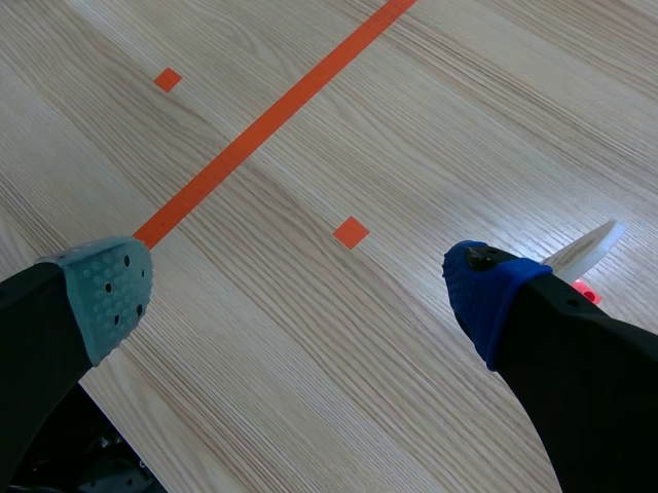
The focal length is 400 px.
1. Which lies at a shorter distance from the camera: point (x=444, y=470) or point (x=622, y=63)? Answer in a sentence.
Point (x=444, y=470) is closer.
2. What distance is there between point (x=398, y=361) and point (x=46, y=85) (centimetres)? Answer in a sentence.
My estimate is 38.9 cm.
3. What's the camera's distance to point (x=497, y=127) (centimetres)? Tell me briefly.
32.1 cm or so.
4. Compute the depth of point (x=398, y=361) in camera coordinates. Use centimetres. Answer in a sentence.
The camera is 27.1 cm from point (x=398, y=361).
